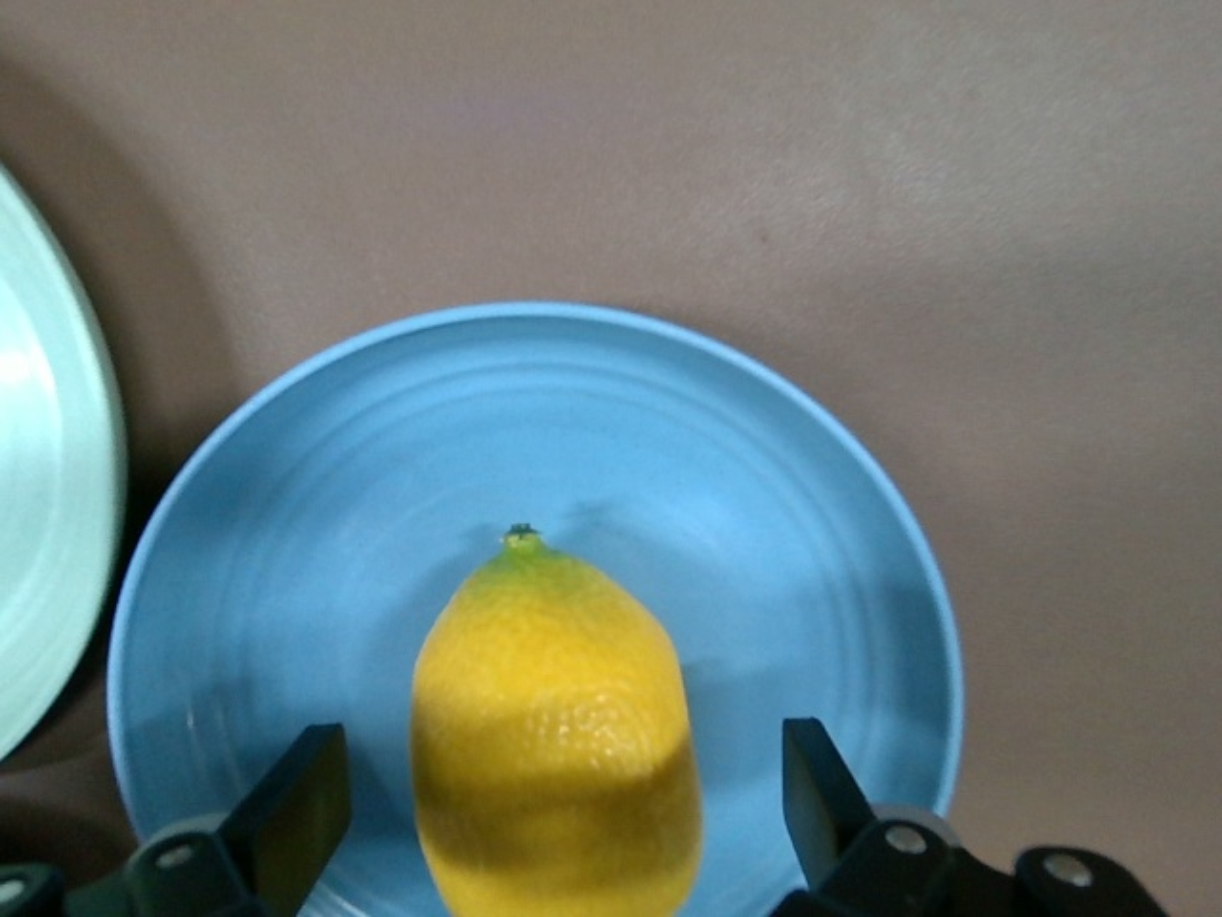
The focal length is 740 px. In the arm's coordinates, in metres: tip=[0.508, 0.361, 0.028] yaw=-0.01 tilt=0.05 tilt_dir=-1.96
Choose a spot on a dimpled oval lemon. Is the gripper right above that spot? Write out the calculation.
Dimpled oval lemon: at (552, 744)
Going straight down, the gripper lands at: (567, 730)
Offset right in the picture ≈ 0.000 m
Offset up in the picture ≈ 0.014 m
Picture right, in the arm's axes = (cos(yaw), sin(yaw)) = (cos(-0.01), sin(-0.01)) = (1.000, -0.010)
Picture up, in the arm's axes = (-sin(yaw), cos(yaw)) = (0.010, 1.000)
Move = offset right × picture right + offset up × picture up = 0.000 × (1.000, -0.010) + 0.014 × (0.010, 1.000) = (0.000, 0.014) m
Target = tip + move = (0.508, 0.361) + (0.000, 0.014) = (0.508, 0.375) m
Distance to move = √(0.000² + 0.014²) = 0.014 m
Lined up (within 0.02 m)? 0.014 < 0.02, so yes
